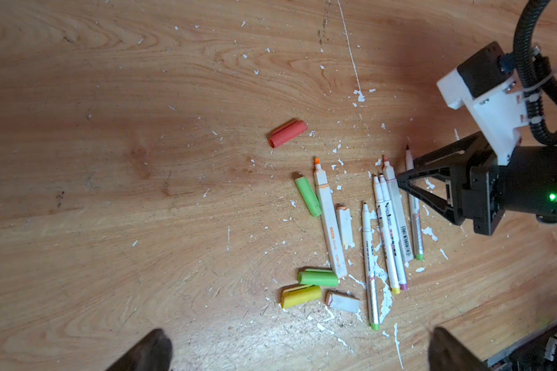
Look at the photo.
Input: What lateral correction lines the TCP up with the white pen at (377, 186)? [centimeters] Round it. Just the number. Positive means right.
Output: +10
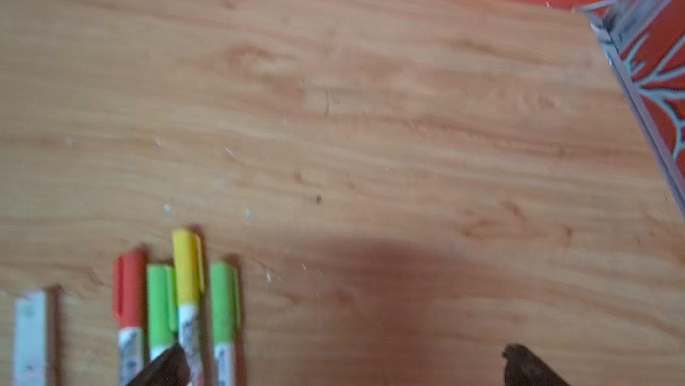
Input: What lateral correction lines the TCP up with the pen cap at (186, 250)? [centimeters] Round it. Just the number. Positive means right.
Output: -9
